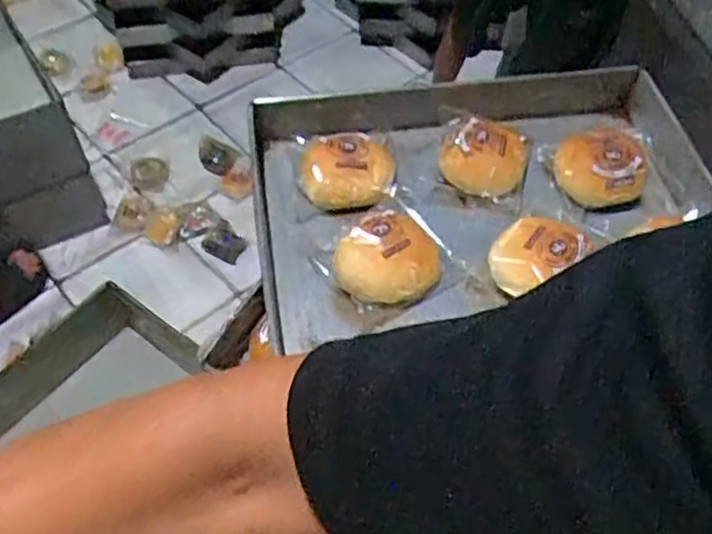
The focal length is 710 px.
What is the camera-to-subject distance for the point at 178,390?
0.295m

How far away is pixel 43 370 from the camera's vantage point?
4.696 ft

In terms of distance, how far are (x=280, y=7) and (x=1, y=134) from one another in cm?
109.8

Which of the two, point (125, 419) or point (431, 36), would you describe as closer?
point (125, 419)

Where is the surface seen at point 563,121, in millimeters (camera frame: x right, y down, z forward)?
(242, -169, 824)

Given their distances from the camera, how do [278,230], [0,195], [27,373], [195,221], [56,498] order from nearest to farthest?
[56,498], [278,230], [27,373], [0,195], [195,221]

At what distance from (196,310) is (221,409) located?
1444 millimetres

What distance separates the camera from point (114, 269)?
177.9cm

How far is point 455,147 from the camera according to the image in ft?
2.438

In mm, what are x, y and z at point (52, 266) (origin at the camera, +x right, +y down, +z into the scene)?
(-743, -1, 1733)

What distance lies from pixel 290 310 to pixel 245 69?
1.800m

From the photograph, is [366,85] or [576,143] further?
[366,85]

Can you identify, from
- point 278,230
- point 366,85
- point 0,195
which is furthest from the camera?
point 366,85

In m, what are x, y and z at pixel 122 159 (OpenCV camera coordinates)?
(-0.671, -0.310, 2.035)

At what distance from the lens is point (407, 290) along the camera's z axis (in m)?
0.663

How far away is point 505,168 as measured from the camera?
74.4 cm

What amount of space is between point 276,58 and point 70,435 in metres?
2.197

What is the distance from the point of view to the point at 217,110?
7.281ft

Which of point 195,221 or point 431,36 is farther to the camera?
point 431,36

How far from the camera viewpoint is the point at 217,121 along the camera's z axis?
7.368 ft

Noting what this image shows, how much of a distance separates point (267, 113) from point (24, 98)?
1524 millimetres

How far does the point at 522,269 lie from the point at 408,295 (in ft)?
0.360

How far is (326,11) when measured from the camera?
2507 mm
